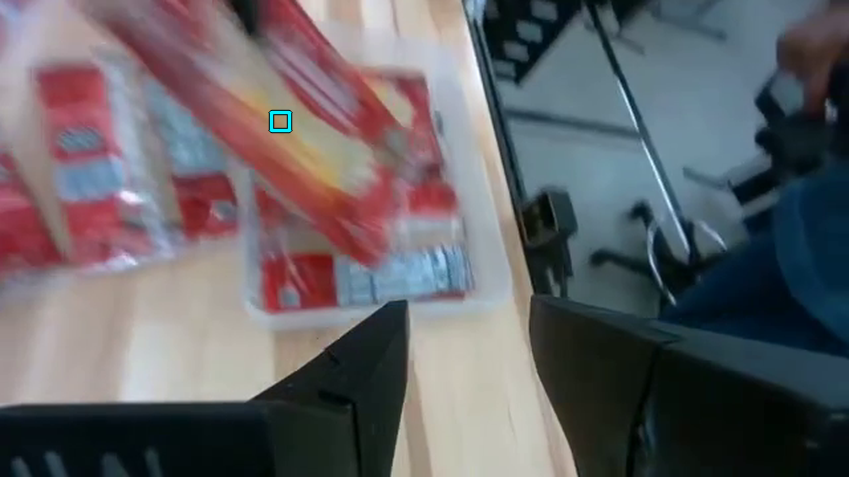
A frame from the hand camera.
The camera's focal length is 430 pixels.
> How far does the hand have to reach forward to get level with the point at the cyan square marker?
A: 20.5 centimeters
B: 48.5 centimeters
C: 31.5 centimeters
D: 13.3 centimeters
D
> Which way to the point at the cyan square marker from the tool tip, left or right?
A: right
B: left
B
